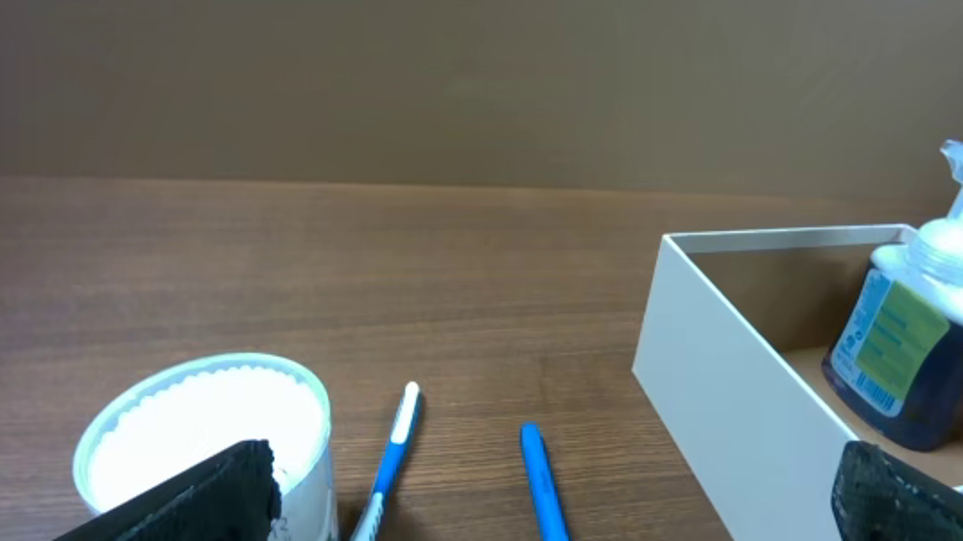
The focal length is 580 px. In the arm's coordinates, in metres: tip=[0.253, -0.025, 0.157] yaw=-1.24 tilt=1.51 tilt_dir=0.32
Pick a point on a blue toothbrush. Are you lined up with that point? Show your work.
Blue toothbrush: at (555, 538)
Where the gripper would land if it went straight down: below the picture
Offset right in the picture ≈ 0.016 m
Offset up in the picture ≈ 0.097 m
Picture right, in the arm's axes = (cos(yaw), sin(yaw)) = (cos(-1.24), sin(-1.24)) = (0.325, -0.946)
Picture up, in the arm's axes = (-sin(yaw), cos(yaw)) = (0.946, 0.325)
Move = offset right × picture right + offset up × picture up = 0.016 × (0.325, -0.946) + 0.097 × (0.946, 0.325) = (0.097, 0.016) m
Target = tip + move = (0.253, -0.025) + (0.097, 0.016) = (0.350, -0.009) m
Length of the move = √(0.097² + 0.016²) = 0.098 m
Lined up (within 0.02 m)? 0.098 ≥ 0.02, so no
